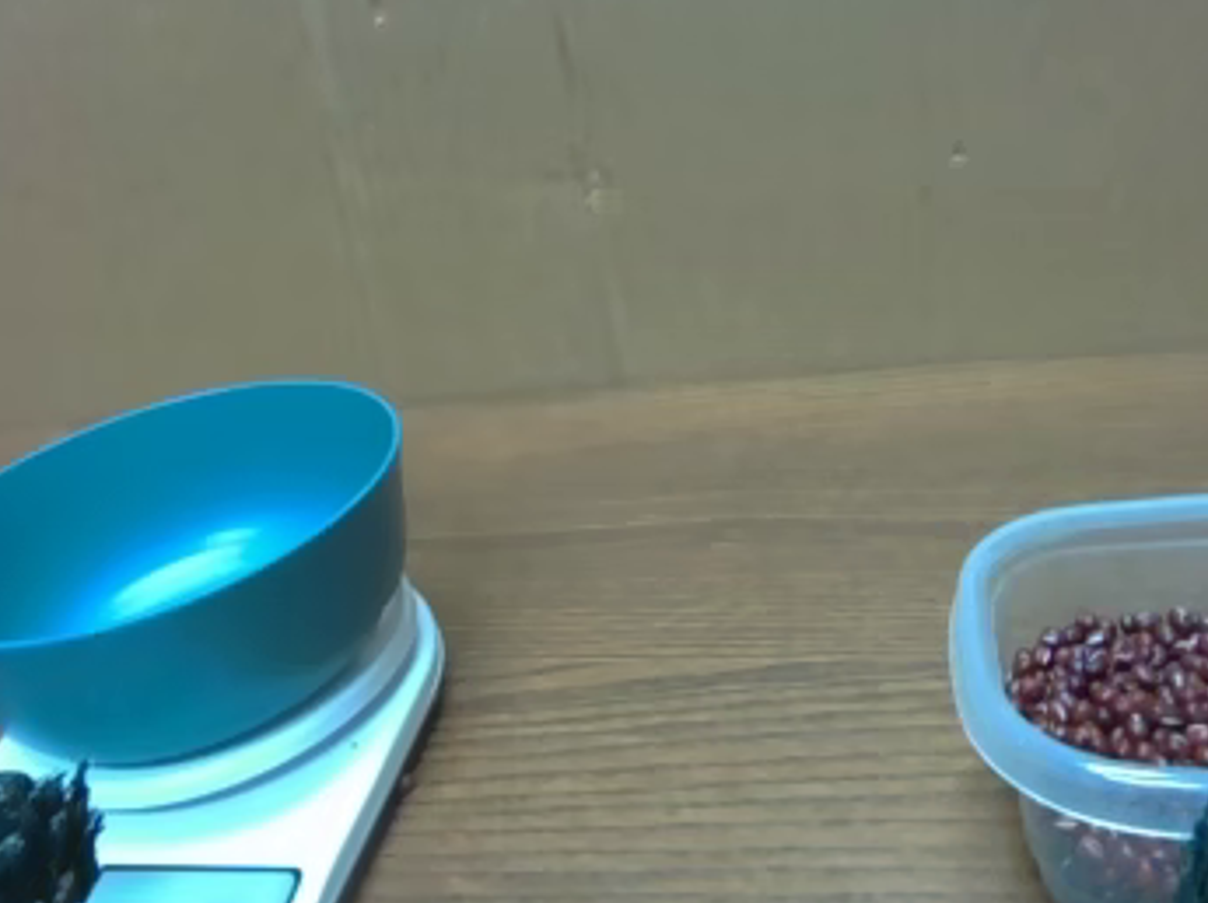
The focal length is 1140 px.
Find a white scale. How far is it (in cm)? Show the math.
Pixel: (246, 824)
Edges: (120, 766), (356, 875)
Size in the image = √((356 − 120)² + (875 − 766)²) = 260 px
Real size ≈ 8.1 cm
Distance = focal length × real size / size in the image = 1140 × 8.1 / 260 = 35.5 cm
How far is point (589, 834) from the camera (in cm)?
34.8
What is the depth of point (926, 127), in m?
0.56
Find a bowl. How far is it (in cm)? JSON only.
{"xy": [99, 635], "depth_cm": 30.3}
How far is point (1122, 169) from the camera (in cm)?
55.3
